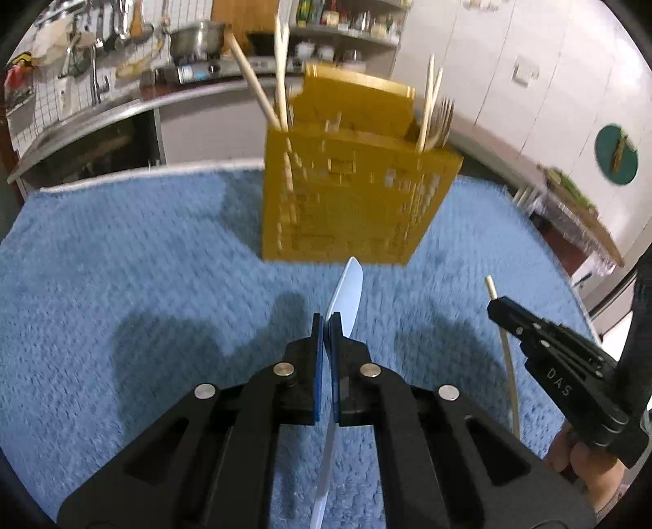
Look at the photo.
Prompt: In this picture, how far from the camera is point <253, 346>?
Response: Approximately 7.0 inches

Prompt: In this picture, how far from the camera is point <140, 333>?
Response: Approximately 6.2 inches

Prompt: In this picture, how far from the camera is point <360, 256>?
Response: Approximately 9.6 inches

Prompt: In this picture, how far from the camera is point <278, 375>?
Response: Approximately 3.0 inches

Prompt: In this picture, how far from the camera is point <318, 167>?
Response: Approximately 6.5 inches

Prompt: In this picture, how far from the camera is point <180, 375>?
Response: Approximately 5.8 inches

